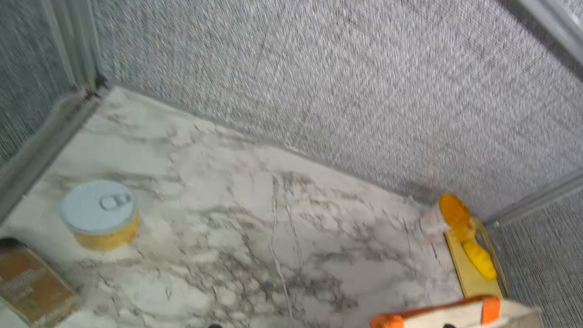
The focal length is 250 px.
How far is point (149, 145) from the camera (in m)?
0.458
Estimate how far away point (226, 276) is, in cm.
41.4
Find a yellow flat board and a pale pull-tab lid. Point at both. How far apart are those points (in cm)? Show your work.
Yellow flat board: pixel (460, 261), depth ≈ 73.3 cm
Pale pull-tab lid: pixel (97, 216), depth ≈ 31.9 cm
Difference in the image plane ≈ 70.3 cm
Depth difference = 73.3 − 31.9 = 41.4 cm
Total distance = √(difference in the image plane² + depth difference²) = √(70.3² + 41.4²) = 81.6 cm
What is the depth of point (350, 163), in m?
0.688
